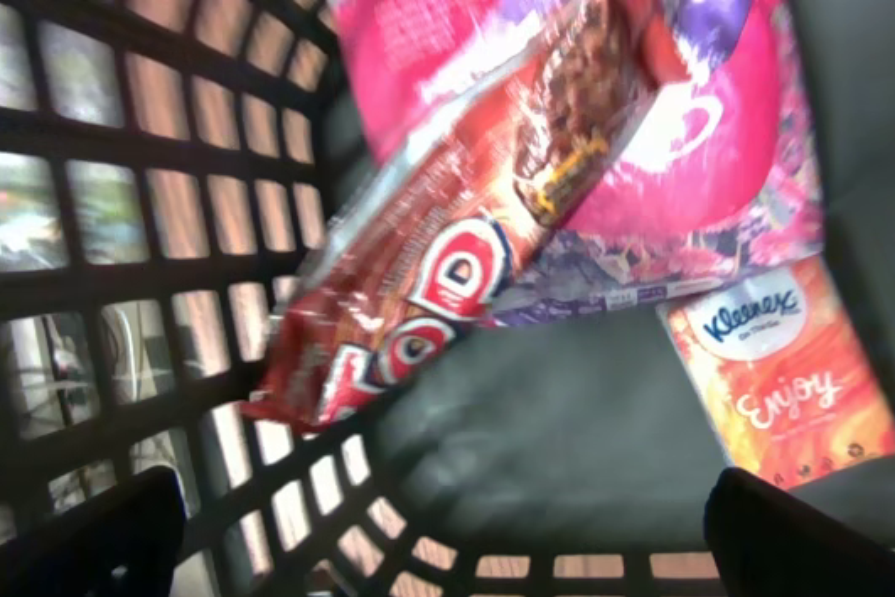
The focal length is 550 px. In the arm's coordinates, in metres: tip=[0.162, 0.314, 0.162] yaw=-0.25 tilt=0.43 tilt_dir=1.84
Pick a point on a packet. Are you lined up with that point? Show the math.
Packet: at (762, 334)
Going straight down, the gripper lands at: (512, 357)
Error right in the picture ≈ 0.084 m
Error up in the picture ≈ 0.018 m
Picture right, in the arm's axes = (cos(yaw), sin(yaw)) = (cos(-0.25), sin(-0.25)) = (0.969, -0.247)
Picture up, in the arm's axes = (-sin(yaw), cos(yaw)) = (0.247, 0.969)
Move = error right * picture right + error up * picture up = 0.084 * (0.969, -0.247) + 0.018 * (0.247, 0.969) = (0.086, -0.003) m
Goal = tip + move = (0.162, 0.314) + (0.086, -0.003) = (0.248, 0.311) m
Distance to move = sqrt(0.086^2 + (-0.003)^2) = 0.086 m
Lined up (within 0.02 m)? 0.086 >= 0.02, so no
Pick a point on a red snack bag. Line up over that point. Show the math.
Red snack bag: at (444, 228)
Going straight down, the gripper lands at: (512, 357)
Error right in the picture ≈ -0.015 m
Error up in the picture ≈ 0.050 m
Picture right, in the arm's axes = (cos(yaw), sin(yaw)) = (cos(-0.25), sin(-0.25)) = (0.969, -0.247)
Picture up, in the arm's axes = (-sin(yaw), cos(yaw)) = (0.247, 0.969)
Move = error right * picture right + error up * picture up = -0.015 * (0.969, -0.247) + 0.050 * (0.247, 0.969) = (-0.002, 0.052) m
Goal = tip + move = (0.162, 0.314) + (-0.002, 0.052) = (0.160, 0.366) m
Distance to move = sqrt((-0.002)^2 + 0.052^2) = 0.052 m
Lined up already (within 0.02 m)? 0.052 >= 0.02, so no
